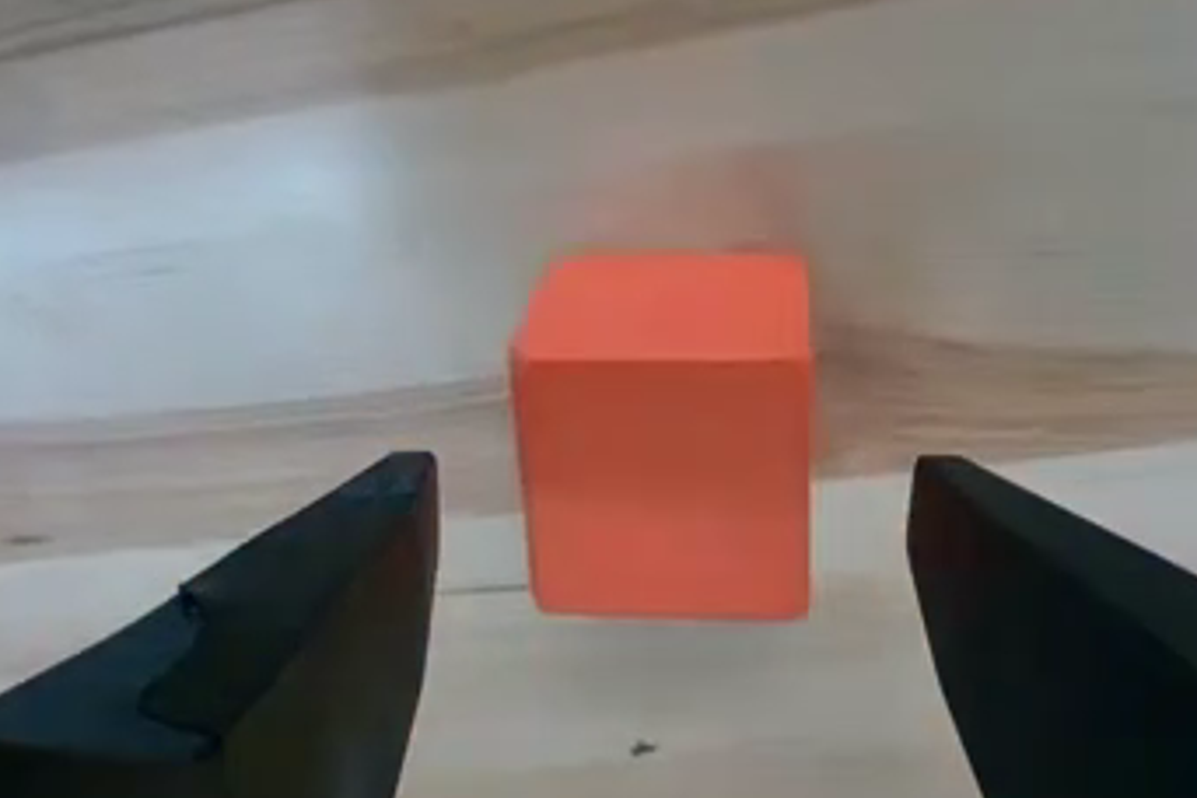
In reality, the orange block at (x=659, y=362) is 1.1 inches wide.
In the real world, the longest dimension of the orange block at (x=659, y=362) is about 1.6 inches.
